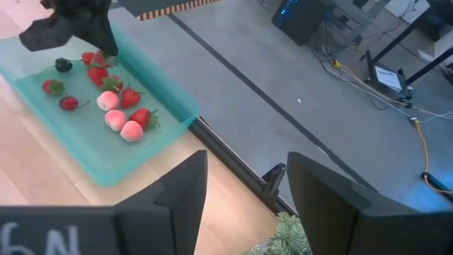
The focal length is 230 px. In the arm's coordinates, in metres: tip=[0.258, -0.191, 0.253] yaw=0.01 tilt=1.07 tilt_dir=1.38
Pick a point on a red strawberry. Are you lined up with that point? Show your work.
Red strawberry: pixel (98, 73)
Spot straight below the gripper: below the image
Offset right in the image ≈ -0.168 m
Offset up in the image ≈ 0.265 m
Image right, in the arm's axes = (cos(yaw), sin(yaw)) = (cos(0.01), sin(0.01)) = (1.000, 0.010)
Image up, in the arm's axes = (-sin(yaw), cos(yaw)) = (-0.010, 1.000)
Move = offset right × image right + offset up × image up = -0.168 × (1.000, 0.010) + 0.265 × (-0.010, 1.000) = (-0.171, 0.263) m
New position = tip + move = (0.258, -0.191) + (-0.171, 0.263) = (0.087, 0.072) m
Length of the move = √((-0.171)² + 0.263²) = 0.314 m
Lined up (within 0.02 m)? 0.314 ≥ 0.02, so no
